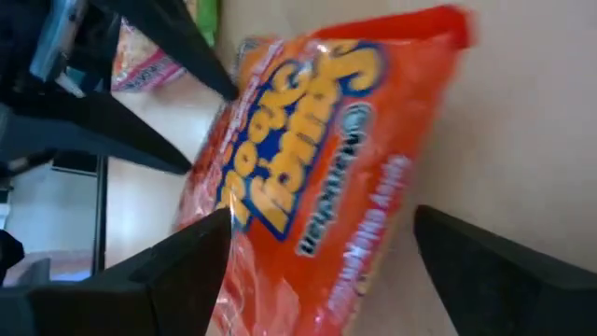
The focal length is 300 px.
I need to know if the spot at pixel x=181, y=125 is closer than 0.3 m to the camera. yes
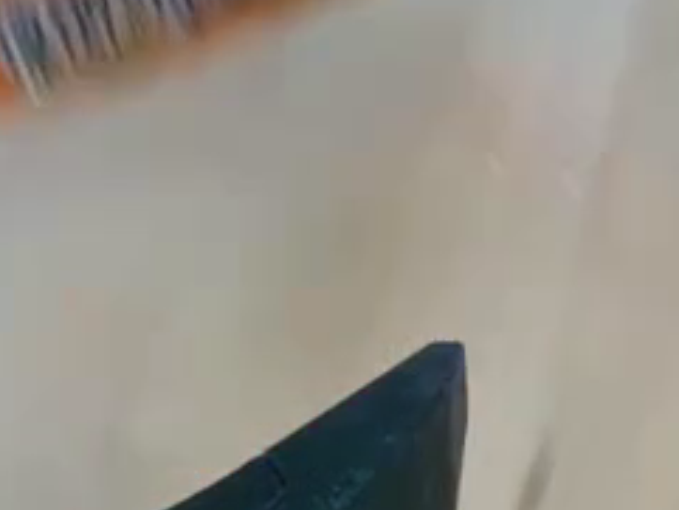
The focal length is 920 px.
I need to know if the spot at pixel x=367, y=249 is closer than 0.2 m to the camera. no
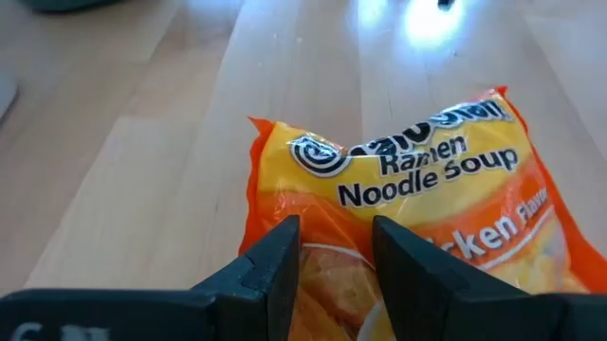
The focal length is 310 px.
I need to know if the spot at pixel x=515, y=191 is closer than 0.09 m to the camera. no
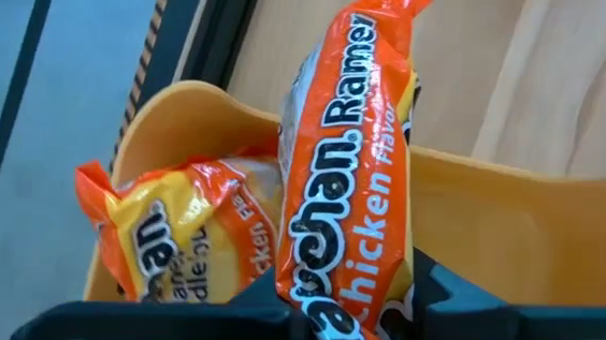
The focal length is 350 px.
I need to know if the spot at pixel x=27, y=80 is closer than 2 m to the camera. yes
